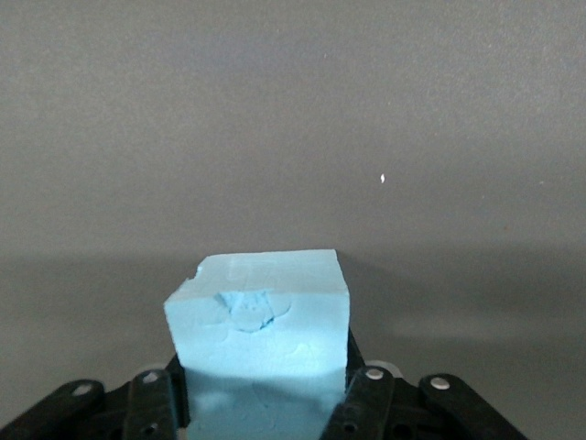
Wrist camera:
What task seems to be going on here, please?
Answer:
Gripping a block
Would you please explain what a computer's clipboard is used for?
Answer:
It temporarily stores copied or cut content so that it can be pasted elsewhere.
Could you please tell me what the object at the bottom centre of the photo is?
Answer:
It is a light blue block with a damaged patch on its face.
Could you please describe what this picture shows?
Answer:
A black robotic gripper holds a light blue, foam-like block with a chipped face above a plain grey surface.
Of the blue block near (261, 344) and the spot at (57, 203), which sits deeper in the scene?
Answer:
The spot at (57, 203).
Depth to the spot at (566, 71), please. (in cm)
Answer:
About 15.6cm.
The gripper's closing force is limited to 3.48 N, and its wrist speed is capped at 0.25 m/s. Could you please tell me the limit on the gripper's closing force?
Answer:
The closing force is limited to 3.48 N.
Not the pixel distance, the real one: how far is the spot at (61, 286) from the spot at (566, 71)? (in cm)
Answer:
About 25.8cm.
